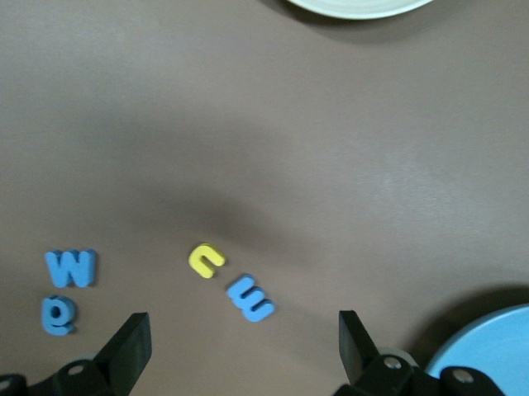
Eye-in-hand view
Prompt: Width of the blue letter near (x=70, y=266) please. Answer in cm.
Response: Approx. 4 cm

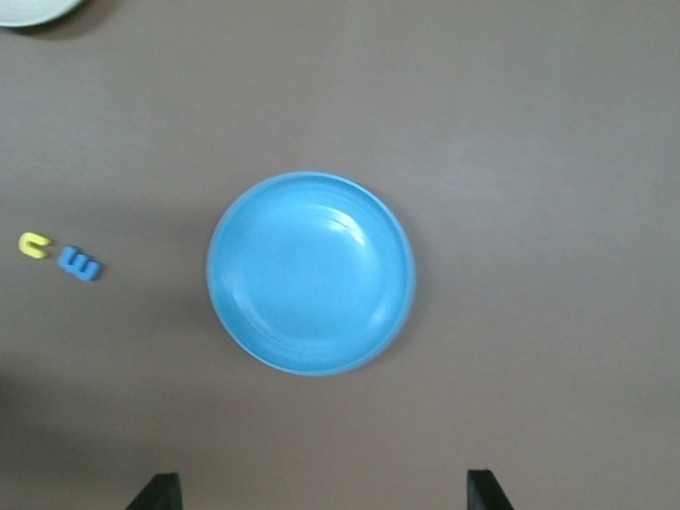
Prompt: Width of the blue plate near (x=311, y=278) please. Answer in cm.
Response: Approx. 20 cm

